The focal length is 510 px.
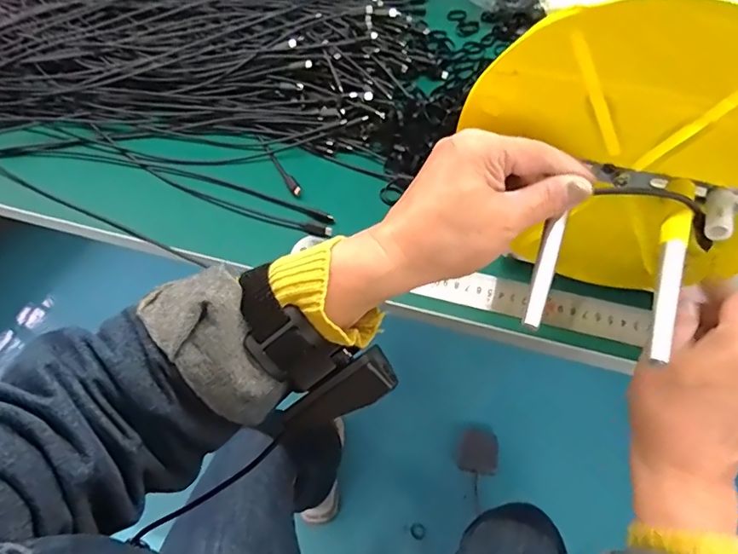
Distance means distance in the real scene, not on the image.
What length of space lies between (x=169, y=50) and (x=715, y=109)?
64.2 cm

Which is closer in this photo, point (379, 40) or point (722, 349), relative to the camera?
point (722, 349)

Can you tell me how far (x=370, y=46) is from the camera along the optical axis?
636 millimetres

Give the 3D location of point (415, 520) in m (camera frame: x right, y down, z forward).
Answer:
(0.098, 0.511, 1.064)

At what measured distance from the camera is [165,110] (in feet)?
2.100

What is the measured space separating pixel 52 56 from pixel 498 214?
72.5cm

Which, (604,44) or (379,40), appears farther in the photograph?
(379,40)

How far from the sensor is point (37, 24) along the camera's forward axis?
73.9 cm

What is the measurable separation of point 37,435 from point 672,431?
29.8cm

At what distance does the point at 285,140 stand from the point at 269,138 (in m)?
0.021

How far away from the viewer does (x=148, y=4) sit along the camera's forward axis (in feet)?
2.450

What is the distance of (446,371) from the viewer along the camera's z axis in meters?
1.266

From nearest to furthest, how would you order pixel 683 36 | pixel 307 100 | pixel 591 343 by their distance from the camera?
pixel 683 36 → pixel 591 343 → pixel 307 100

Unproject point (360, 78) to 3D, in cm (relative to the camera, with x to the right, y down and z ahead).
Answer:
(-1.1, -25.0, 63.8)

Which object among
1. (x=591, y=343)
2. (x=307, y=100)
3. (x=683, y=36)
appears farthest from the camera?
(x=307, y=100)

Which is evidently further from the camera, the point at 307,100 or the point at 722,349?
the point at 307,100

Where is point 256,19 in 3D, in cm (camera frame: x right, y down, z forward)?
(-14.6, -33.6, 66.0)

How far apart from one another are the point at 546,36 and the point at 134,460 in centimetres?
29.8

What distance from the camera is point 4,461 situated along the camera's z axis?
214mm

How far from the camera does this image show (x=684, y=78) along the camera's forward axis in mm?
243

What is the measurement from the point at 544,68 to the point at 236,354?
0.218m

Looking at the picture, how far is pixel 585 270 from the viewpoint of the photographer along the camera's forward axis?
0.360 meters

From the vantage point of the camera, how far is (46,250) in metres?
1.700
